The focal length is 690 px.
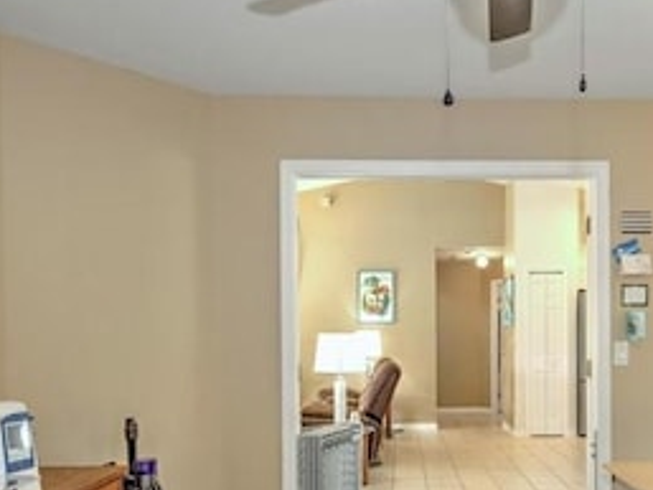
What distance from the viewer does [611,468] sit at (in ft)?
8.29

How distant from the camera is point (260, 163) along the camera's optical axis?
142 inches

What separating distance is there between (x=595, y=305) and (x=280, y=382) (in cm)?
163

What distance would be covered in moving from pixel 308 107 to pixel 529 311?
5359 mm

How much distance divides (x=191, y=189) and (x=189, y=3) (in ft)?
3.27

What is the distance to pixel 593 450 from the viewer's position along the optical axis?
327 cm

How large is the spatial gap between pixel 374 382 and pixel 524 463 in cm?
169

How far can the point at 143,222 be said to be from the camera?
10.9ft

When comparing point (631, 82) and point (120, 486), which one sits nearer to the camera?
point (120, 486)

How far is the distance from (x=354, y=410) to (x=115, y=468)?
4.63 meters

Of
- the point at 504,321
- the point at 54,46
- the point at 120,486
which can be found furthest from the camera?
the point at 504,321

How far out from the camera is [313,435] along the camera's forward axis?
347 cm

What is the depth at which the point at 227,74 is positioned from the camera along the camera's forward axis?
3390mm

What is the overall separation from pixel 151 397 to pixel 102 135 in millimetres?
1168

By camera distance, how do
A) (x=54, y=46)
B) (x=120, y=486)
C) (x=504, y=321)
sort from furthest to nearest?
1. (x=504, y=321)
2. (x=54, y=46)
3. (x=120, y=486)

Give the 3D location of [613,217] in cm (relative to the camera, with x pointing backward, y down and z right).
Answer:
(-335, -14, 145)

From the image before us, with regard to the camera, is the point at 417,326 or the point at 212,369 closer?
the point at 212,369

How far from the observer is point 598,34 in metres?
2.76

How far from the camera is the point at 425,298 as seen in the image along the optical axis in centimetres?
936

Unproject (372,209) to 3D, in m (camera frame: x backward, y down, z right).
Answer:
(-9.58, -0.44, 0.68)

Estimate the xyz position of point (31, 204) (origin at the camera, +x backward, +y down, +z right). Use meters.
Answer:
(-3.07, -0.14, -1.17)

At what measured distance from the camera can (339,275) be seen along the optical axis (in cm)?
954

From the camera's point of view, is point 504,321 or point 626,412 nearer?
point 626,412
